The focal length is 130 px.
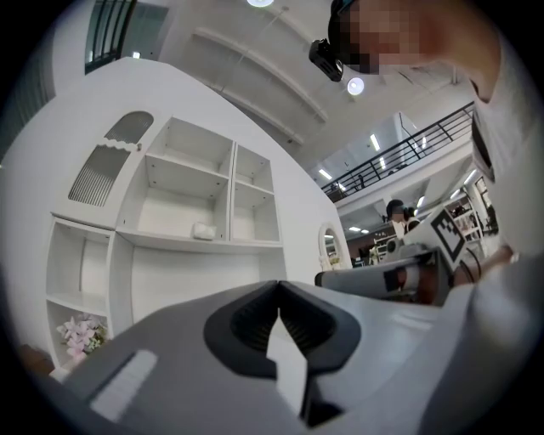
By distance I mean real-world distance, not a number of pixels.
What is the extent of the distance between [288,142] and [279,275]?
17.135ft

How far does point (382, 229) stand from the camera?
5.539 meters

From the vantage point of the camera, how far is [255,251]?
67.9 centimetres

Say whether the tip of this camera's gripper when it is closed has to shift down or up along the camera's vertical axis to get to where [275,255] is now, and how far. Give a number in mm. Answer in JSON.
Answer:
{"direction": "down", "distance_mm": 158}

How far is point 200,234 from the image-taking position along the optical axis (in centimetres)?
40.9

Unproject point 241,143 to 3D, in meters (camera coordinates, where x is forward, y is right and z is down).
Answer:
(1.154, -0.319, -0.738)

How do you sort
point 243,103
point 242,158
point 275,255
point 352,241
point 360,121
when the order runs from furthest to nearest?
point 352,241 → point 360,121 → point 243,103 → point 242,158 → point 275,255

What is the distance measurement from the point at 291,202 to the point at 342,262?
1.070 metres

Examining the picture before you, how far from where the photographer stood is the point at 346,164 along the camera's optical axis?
4909mm

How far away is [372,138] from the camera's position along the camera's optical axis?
3978 millimetres

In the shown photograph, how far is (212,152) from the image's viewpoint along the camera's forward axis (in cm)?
74.8

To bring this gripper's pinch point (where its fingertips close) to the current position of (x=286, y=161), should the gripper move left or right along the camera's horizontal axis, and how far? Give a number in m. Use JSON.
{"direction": "right", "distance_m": 0.164}

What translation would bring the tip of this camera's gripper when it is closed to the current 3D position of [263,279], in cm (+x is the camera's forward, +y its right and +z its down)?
(62.7, -7.4, 32.6)

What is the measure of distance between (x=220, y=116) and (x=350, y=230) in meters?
6.310

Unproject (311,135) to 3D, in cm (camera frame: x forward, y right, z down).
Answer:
(454.3, 150.8, -328.6)

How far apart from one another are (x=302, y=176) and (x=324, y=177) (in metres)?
4.280

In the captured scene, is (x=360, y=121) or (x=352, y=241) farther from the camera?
(x=352, y=241)

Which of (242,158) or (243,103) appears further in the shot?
(243,103)

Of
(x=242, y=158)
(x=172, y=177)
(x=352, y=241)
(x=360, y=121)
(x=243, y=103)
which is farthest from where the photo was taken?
(x=352, y=241)

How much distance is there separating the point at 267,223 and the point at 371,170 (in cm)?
446.4

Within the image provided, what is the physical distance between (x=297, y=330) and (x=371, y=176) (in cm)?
478.4

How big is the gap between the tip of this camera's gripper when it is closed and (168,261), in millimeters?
635

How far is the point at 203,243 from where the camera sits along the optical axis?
0.428 metres

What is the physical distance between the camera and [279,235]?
0.678 meters

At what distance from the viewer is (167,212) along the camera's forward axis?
0.551 meters

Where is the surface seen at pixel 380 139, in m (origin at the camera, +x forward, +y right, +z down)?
(3.929, 4.408, -3.216)

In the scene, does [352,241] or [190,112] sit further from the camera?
[352,241]
